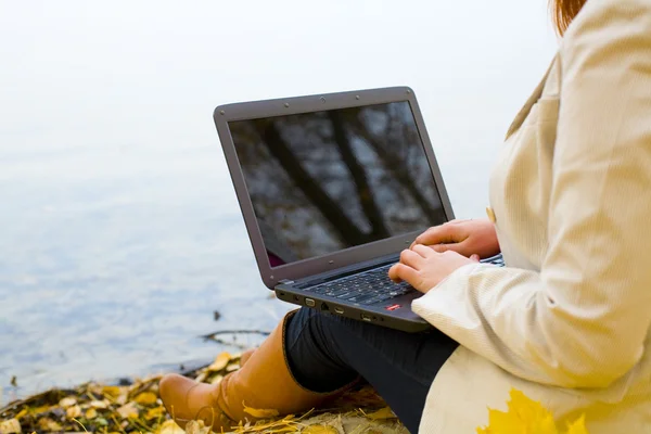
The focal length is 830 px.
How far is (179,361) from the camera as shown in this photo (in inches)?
93.7

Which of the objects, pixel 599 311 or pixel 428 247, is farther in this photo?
pixel 428 247

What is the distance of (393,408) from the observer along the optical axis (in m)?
1.08

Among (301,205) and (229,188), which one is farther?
(229,188)

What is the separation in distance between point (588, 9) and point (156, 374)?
72.9 inches

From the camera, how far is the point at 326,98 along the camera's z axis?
1.45 meters

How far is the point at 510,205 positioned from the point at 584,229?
140 millimetres

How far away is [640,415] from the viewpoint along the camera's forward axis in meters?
0.85

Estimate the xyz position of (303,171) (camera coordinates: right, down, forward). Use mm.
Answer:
(-37, -75, 1385)

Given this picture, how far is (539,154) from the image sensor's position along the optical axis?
0.82m

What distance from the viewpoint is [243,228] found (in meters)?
2.46

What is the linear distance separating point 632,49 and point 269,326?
1.91m

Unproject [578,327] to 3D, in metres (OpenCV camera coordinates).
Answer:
(0.23, 0.10, 0.75)

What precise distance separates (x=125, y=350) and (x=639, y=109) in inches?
73.2

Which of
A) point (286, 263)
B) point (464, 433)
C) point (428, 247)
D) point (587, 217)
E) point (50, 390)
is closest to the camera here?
point (587, 217)

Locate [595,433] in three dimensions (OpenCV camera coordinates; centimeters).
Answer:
(28, 23, 87)

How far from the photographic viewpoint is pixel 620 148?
72 centimetres

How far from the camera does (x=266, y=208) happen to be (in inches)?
51.8

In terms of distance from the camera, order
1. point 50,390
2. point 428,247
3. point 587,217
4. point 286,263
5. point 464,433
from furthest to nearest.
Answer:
point 50,390
point 286,263
point 428,247
point 464,433
point 587,217

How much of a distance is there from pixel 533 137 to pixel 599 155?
113 mm

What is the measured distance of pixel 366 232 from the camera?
4.72ft

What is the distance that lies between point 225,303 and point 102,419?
0.49m

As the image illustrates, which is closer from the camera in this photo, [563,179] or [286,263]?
[563,179]
